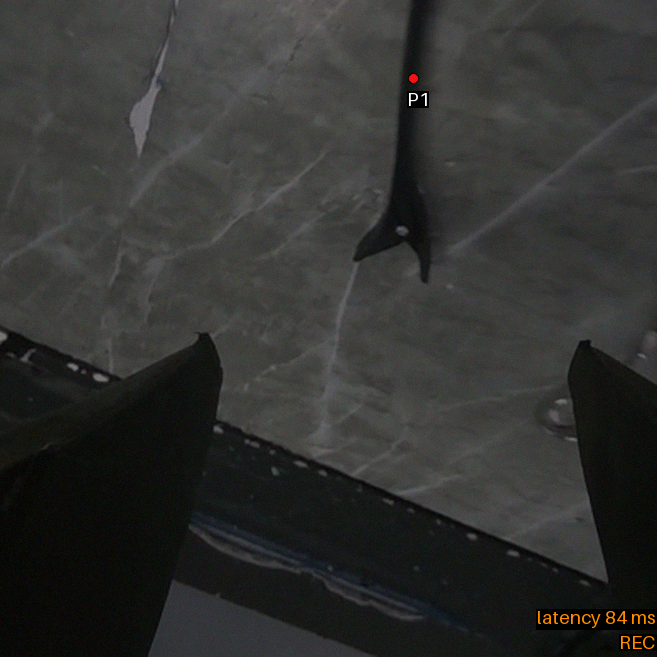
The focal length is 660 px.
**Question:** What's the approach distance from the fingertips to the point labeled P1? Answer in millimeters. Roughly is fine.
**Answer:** 85 mm.

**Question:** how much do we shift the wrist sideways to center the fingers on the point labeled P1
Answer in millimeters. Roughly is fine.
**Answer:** Right: 4 mm.

